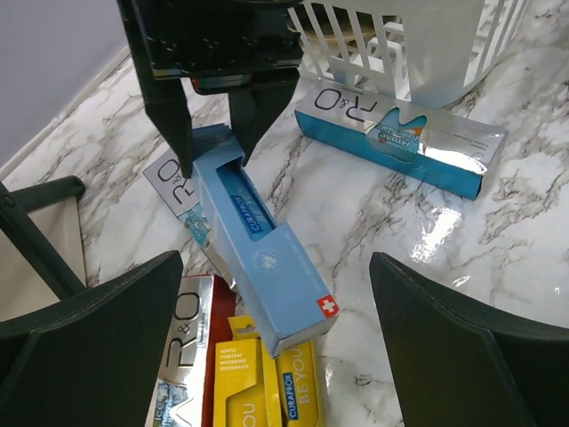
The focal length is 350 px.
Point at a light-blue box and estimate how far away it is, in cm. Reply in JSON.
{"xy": [291, 304], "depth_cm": 17.4}
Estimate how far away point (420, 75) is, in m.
0.289
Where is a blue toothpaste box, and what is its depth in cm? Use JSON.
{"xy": [441, 149], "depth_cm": 28.7}
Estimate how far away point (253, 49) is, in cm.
17.5
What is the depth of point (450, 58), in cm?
27.5
